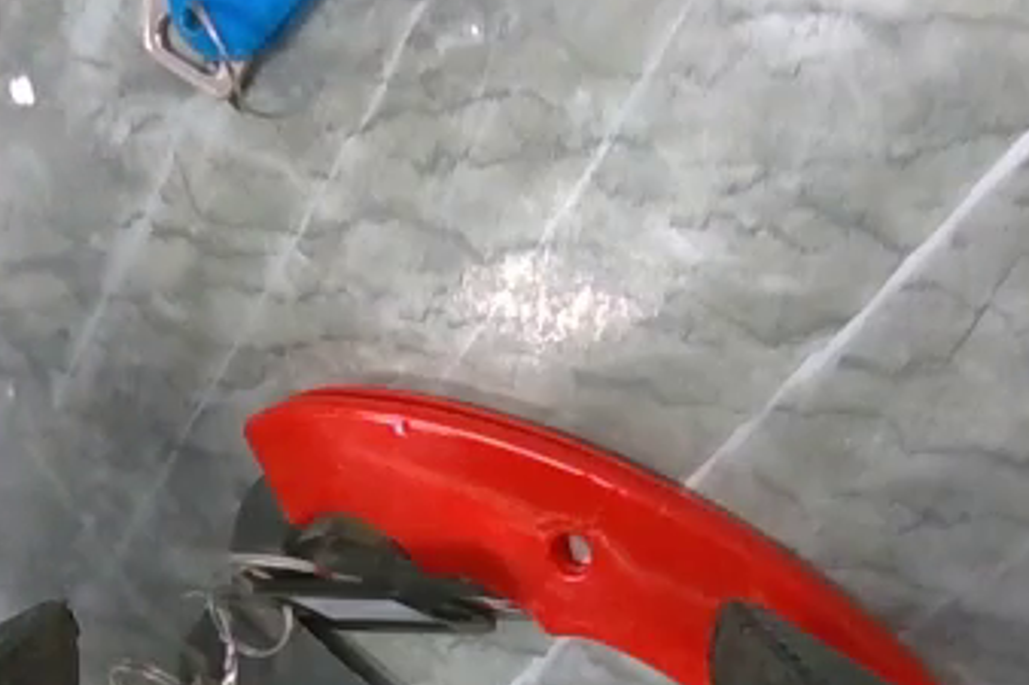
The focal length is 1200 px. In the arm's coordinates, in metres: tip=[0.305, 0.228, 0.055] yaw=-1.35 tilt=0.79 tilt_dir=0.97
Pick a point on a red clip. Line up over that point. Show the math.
Red clip: pixel (625, 561)
Where the gripper would land: (537, 540)
Offset right in the picture ~ 0.014 m
Offset up in the picture ~ -0.001 m
Picture right, in the arm's axes = (cos(yaw), sin(yaw)) = (cos(-1.35), sin(-1.35)) = (0.219, -0.976)
Picture up, in the arm's axes = (-sin(yaw), cos(yaw)) = (0.976, 0.219)
Move = offset right * picture right + offset up * picture up = 0.014 * (0.219, -0.976) + (-0.001) * (0.976, 0.219) = (0.002, -0.014) m
Target = tip + move = (0.305, 0.228) + (0.002, -0.014) = (0.307, 0.214) m
Distance to move = sqrt(0.002**2 + (-0.014)**2) = 0.014 m
Lined up before moving (within 0.02 m)? 0.014 < 0.02, so yes
